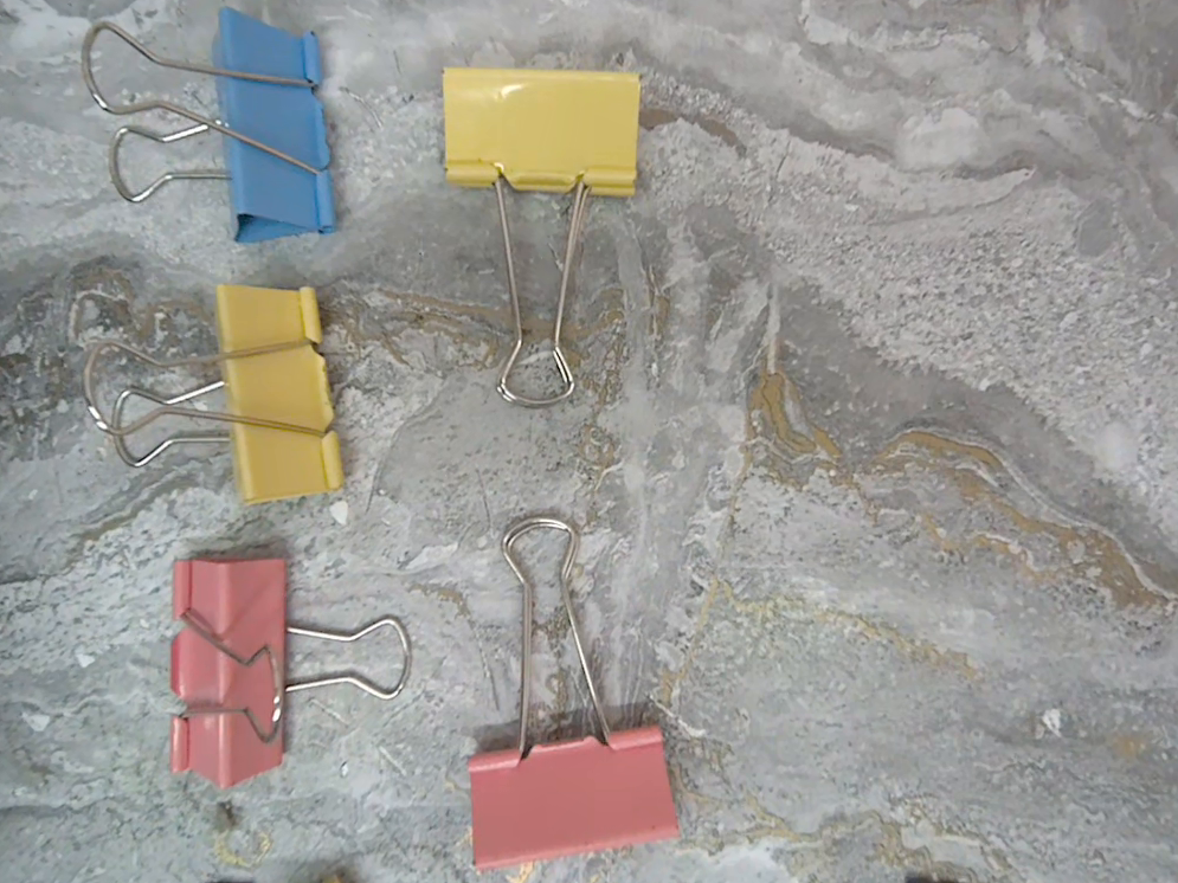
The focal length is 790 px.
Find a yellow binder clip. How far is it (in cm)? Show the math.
Location: (272, 382)
Edges: (92, 417), (328, 380)
Span in the image = sqrt((328 - 92)**2 + (417 - 380)**2) = 239 px
Actual span ~ 6.7 cm
Distance = focal length * actual span / span in the image = 790 * 6.7 / 239 = 22.1 cm
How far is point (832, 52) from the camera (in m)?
0.225
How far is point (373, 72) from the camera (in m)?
0.223
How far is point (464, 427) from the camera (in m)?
0.219
